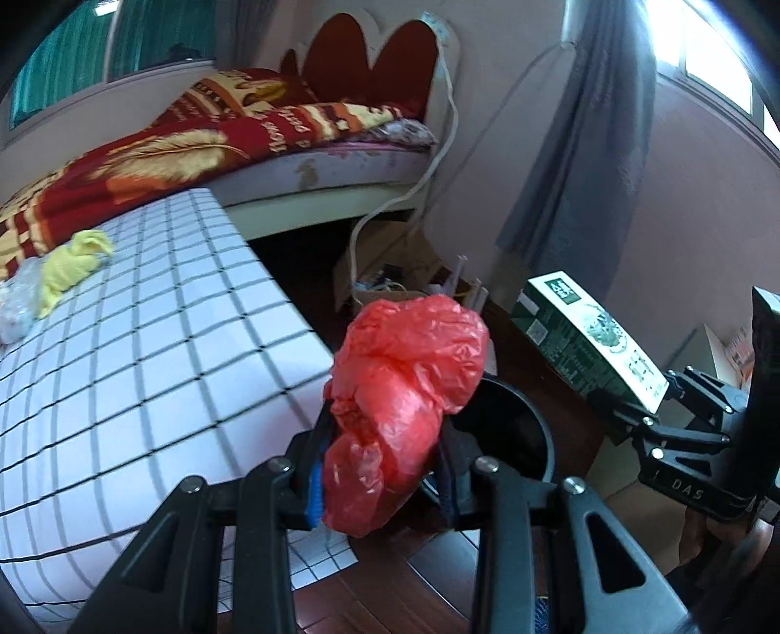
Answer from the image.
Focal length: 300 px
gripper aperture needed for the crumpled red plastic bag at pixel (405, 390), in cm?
4.3 cm
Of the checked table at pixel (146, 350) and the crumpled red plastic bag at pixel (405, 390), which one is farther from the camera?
the checked table
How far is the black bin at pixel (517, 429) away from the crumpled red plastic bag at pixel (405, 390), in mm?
453 mm
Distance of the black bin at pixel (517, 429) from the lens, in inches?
18.0 in
